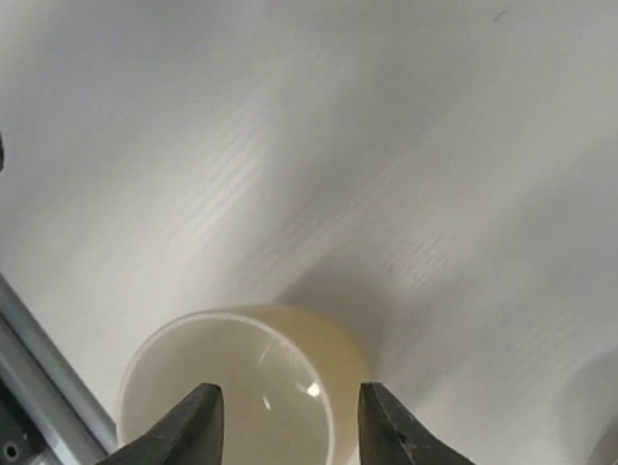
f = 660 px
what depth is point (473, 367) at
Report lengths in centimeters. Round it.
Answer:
29
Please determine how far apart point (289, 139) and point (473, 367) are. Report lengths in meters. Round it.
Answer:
0.14
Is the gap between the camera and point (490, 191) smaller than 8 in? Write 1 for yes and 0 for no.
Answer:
0
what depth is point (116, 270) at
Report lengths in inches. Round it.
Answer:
14
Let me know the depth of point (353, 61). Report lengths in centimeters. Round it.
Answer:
31
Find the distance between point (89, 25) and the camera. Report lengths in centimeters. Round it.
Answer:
35
